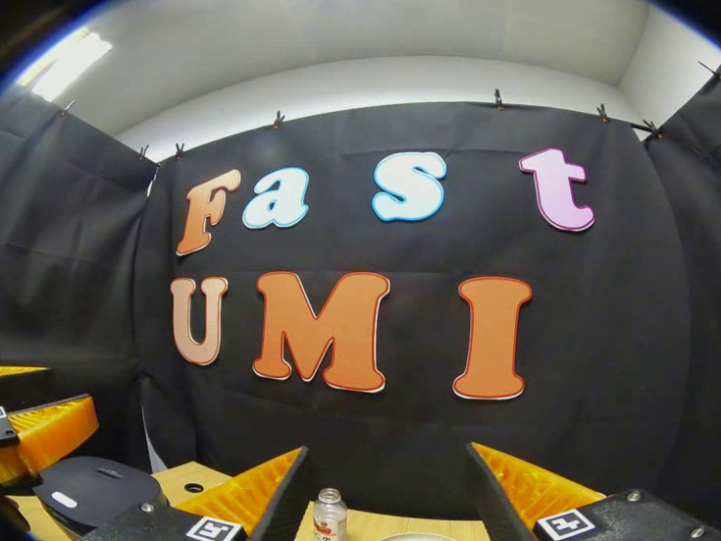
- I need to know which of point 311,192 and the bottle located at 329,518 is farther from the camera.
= point 311,192
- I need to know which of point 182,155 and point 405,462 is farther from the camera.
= point 182,155
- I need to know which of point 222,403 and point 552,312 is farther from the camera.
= point 222,403
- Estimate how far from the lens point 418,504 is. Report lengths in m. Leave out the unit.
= 0.604
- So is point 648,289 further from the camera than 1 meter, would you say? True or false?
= False.
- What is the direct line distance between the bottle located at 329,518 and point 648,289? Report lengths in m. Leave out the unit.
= 0.979
